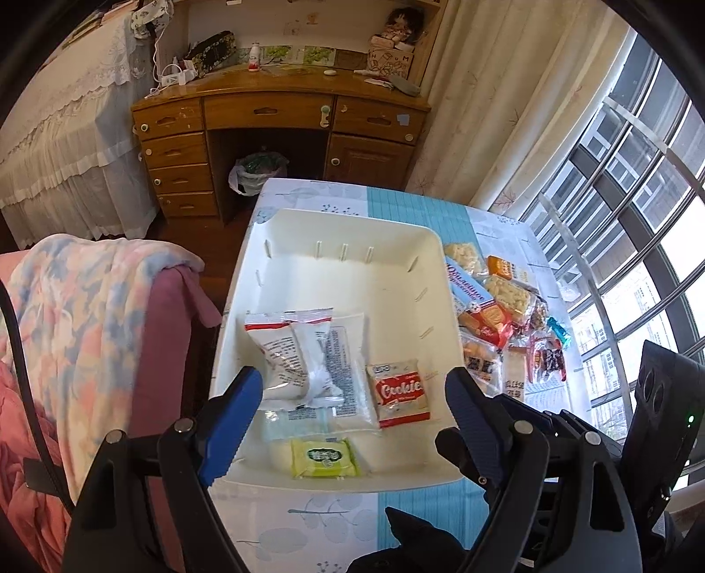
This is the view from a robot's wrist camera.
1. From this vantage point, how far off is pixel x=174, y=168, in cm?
~90.0 cm.
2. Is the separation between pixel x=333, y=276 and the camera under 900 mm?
Yes.
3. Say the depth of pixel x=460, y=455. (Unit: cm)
~11.9 cm.
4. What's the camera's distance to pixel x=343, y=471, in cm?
~23.9 cm.
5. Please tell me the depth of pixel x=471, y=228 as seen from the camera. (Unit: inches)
~20.6 in.
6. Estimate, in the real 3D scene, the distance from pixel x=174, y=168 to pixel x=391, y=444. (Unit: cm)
~126.3 cm.
